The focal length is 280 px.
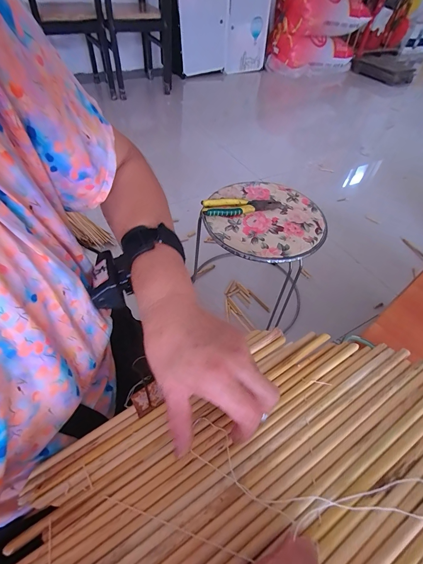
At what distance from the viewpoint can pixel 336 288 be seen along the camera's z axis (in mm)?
941

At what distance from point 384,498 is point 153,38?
2.654 m

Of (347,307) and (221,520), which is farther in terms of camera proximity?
(347,307)

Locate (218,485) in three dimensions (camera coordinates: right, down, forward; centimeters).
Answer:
(0.6, 16.6, 22.6)

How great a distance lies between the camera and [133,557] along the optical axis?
200 millimetres

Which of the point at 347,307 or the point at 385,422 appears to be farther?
the point at 347,307

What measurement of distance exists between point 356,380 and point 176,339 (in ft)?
0.638

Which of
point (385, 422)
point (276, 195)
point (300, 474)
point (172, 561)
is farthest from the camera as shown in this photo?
point (276, 195)

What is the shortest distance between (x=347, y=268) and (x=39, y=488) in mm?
1032

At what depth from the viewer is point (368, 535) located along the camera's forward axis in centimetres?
19.9

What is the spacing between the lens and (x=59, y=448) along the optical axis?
0.880 feet

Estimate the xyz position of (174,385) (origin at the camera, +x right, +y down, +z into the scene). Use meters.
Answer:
(-0.030, 0.083, 0.223)

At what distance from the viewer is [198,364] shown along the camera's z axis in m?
0.211

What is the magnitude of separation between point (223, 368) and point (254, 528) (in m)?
0.118

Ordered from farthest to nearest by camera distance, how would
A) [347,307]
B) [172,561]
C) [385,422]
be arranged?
[347,307]
[385,422]
[172,561]

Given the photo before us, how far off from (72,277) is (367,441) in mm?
298

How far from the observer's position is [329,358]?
0.300m

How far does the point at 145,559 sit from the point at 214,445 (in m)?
0.088

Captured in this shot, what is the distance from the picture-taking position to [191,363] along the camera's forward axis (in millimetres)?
212

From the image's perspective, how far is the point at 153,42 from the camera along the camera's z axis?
2.003 metres

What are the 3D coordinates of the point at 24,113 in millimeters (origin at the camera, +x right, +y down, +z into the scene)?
(-143, -129, 211)

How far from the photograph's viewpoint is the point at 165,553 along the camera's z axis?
7.86 inches
